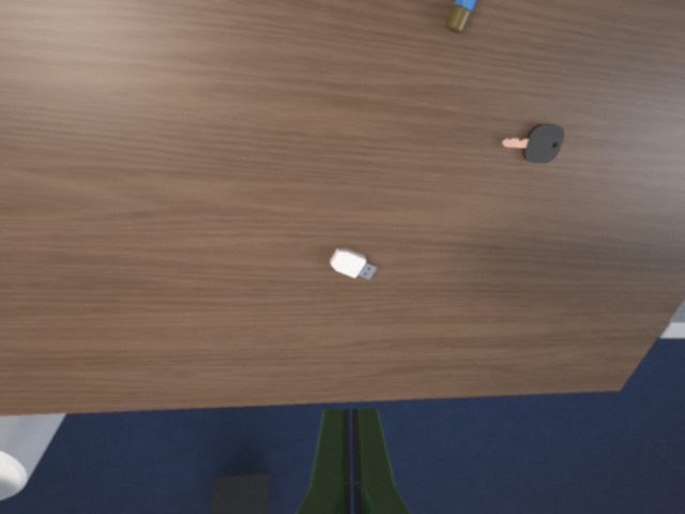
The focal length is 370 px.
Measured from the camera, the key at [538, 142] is 25.2 centimetres away.
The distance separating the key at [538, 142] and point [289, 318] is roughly 22.5 centimetres.
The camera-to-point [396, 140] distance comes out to 24.1 centimetres.
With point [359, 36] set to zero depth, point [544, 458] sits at 158.5 centimetres.
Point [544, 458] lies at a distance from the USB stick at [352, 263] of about 205.3 centimetres.
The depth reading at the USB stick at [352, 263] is 27.4 centimetres.
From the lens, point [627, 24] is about 22.6 centimetres away.
